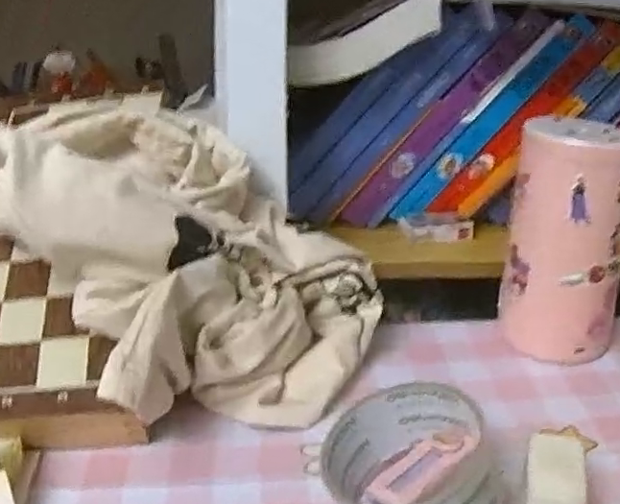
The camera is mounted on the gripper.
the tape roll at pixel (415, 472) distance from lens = 0.327 metres
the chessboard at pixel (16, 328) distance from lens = 0.418 metres
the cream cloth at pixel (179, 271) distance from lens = 0.412 metres
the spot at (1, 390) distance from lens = 0.391 metres
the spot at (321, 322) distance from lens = 0.493 metres
